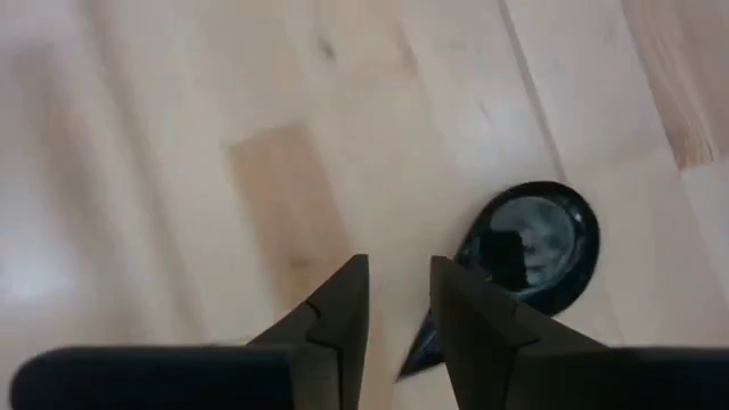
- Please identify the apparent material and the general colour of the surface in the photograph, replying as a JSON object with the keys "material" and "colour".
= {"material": "wood", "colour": "light brown"}
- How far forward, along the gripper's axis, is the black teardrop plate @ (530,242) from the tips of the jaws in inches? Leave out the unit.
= 1.5
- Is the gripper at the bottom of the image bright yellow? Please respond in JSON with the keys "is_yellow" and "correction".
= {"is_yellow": false, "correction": "The gripper is black rather than bright yellow."}
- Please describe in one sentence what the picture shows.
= The picture shows a glossy black teardrop-shaped object lying on a light wooden surface, with the dark jaws of a gripper in the foreground.
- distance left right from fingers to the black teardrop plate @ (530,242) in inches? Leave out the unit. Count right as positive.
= 2.2
